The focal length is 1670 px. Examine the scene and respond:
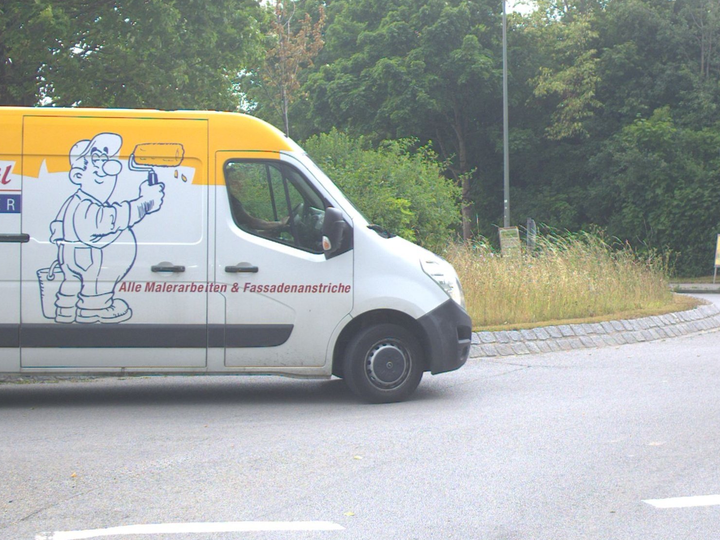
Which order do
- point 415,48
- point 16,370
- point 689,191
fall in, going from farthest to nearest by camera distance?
point 415,48
point 689,191
point 16,370

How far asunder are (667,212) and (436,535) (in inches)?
1440

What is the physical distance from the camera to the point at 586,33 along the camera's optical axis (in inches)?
1982

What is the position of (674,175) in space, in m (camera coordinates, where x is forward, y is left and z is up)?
(43.87, -8.29, 2.47)

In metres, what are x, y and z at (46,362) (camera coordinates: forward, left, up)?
(13.37, 2.50, -0.73)

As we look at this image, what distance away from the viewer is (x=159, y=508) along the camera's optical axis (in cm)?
899

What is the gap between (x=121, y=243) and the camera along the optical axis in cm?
1337

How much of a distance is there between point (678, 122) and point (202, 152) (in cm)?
3205

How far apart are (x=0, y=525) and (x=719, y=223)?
36496 mm

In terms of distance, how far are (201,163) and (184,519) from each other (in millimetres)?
5341

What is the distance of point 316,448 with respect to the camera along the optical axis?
11.1 metres

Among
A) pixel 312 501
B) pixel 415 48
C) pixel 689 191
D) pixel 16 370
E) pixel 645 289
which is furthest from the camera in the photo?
pixel 415 48

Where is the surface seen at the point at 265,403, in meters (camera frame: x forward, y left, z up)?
(13.88, 0.78, -1.10)

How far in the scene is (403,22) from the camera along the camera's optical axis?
1885 inches

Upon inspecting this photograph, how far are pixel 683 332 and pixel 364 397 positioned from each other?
25.3 ft

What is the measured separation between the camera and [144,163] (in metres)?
13.4

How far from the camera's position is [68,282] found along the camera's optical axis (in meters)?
13.3

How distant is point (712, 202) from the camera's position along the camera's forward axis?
4337 cm

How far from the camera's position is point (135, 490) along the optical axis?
31.5ft

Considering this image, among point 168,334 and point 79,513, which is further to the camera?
point 168,334

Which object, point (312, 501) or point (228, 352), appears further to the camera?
point (228, 352)

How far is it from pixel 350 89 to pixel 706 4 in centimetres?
1025

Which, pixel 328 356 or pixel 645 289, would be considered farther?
pixel 645 289
